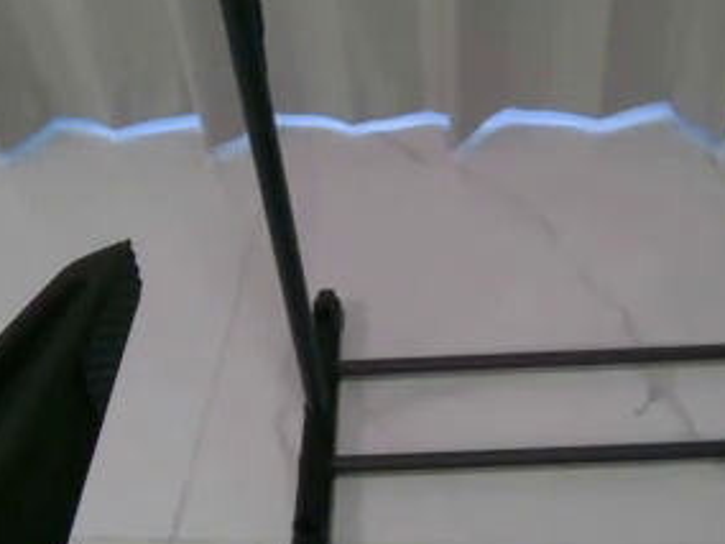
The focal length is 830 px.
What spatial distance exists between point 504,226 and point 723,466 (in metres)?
0.479

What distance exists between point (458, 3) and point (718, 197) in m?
0.492

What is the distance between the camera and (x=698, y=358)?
3.243 feet

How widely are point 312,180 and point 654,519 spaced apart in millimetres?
754

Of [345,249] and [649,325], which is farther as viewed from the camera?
[345,249]

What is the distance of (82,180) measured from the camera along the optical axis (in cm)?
139.3

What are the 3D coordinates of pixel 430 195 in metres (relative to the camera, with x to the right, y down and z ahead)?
(0.108, -0.119, 1.290)

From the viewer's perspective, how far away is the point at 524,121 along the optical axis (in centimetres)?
141.9

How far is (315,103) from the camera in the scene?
1.434 meters

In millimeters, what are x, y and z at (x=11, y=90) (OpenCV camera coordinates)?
(-594, -308, 1425)

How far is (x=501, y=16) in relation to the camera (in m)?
1.301

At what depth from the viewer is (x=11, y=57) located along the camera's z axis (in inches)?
55.15

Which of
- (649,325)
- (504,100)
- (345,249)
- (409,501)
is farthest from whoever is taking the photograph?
(504,100)

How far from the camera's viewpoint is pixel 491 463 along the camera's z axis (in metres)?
0.903

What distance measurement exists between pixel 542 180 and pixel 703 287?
320mm

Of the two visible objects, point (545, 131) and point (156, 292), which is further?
point (545, 131)

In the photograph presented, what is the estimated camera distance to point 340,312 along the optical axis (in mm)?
1082

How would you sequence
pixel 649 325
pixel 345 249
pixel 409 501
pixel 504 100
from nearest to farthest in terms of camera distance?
1. pixel 409 501
2. pixel 649 325
3. pixel 345 249
4. pixel 504 100

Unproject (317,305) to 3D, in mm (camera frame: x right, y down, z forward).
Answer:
(-55, 44, 1078)

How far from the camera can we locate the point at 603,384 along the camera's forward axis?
0.976 meters

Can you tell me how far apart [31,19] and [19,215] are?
0.329 m

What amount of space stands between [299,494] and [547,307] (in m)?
0.425
